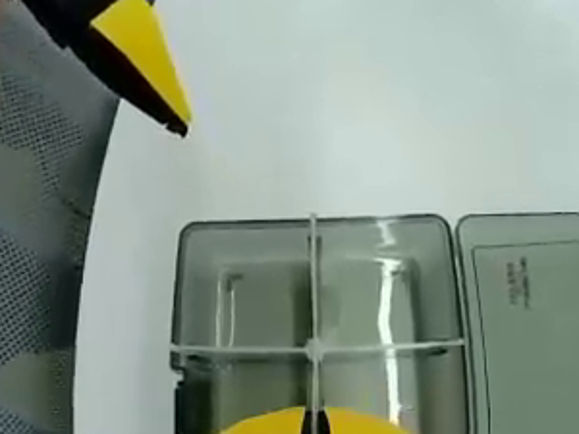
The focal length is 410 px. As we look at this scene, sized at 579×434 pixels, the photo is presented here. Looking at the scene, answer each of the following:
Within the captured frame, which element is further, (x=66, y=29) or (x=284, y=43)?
(x=284, y=43)

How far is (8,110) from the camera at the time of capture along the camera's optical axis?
208 millimetres

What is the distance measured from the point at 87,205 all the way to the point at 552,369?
29.9cm

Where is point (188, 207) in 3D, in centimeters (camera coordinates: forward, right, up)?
(23.0, -5.8, 0.6)

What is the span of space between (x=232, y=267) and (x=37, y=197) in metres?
0.141

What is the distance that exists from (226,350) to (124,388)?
0.063 metres

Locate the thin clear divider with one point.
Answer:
(311, 338)

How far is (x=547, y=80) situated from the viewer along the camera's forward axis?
0.824 feet

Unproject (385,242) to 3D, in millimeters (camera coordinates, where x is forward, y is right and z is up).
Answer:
(176, 42, -11)

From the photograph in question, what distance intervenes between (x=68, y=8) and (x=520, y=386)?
230mm

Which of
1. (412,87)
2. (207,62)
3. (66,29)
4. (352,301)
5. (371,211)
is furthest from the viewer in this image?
(207,62)

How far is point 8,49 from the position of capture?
20.1 cm

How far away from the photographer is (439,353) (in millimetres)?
170

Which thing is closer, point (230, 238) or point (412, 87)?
point (230, 238)

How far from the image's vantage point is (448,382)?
157 mm

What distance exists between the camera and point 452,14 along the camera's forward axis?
285 millimetres

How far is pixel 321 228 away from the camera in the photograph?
6.79 inches

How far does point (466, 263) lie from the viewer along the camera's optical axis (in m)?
0.167

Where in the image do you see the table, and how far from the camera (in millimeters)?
(462, 29), 276 millimeters
